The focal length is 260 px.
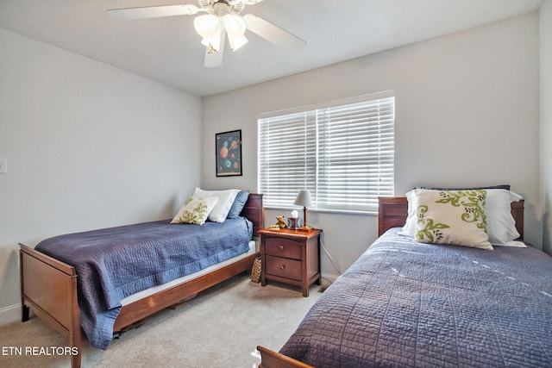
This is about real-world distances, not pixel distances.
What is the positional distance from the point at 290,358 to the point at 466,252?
1.29 metres

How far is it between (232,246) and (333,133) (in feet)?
5.41

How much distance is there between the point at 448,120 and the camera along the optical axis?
225 centimetres

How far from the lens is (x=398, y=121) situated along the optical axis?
2475 millimetres

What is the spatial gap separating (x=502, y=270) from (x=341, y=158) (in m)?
1.75

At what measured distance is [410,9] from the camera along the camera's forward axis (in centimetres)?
191

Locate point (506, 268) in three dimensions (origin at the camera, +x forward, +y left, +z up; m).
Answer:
(1.24, -1.11, -0.41)

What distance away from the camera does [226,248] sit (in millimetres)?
2676

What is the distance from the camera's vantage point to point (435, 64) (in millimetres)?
2299

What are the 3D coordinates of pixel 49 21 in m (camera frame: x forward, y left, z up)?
(2.05, 1.81, 1.29)

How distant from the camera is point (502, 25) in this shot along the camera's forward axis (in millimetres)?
2049

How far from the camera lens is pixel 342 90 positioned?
2758 mm

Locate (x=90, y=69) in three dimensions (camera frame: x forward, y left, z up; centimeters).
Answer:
(264, 191, 118)

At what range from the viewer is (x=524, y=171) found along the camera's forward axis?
1.98 meters

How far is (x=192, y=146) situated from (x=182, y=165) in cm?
34

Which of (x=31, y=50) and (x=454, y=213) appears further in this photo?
(x=31, y=50)

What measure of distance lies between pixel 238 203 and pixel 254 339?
1.63 meters

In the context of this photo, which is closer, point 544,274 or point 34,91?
point 544,274

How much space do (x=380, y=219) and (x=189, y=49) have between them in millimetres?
2460

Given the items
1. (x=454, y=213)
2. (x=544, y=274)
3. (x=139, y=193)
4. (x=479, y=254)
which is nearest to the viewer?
(x=544, y=274)

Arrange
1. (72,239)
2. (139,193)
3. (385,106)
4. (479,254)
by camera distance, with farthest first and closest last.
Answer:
(139,193) → (385,106) → (72,239) → (479,254)

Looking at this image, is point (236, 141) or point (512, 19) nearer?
point (512, 19)

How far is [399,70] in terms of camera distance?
2.46 m
